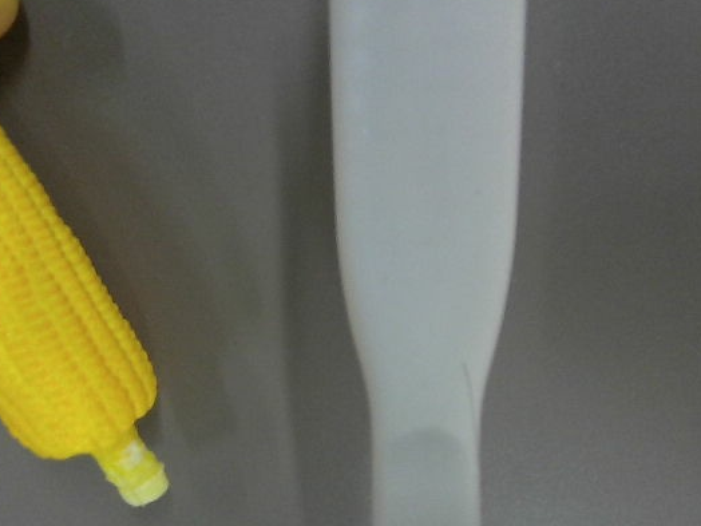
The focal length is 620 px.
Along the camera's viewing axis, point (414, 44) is 16.6 cm out.
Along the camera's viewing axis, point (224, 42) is 22.9 cm out.
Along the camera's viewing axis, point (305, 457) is 25.3 cm out.
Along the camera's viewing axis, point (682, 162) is 23.2 cm out.
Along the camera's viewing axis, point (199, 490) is 25.5 cm out.
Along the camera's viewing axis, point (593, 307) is 24.1 cm out.
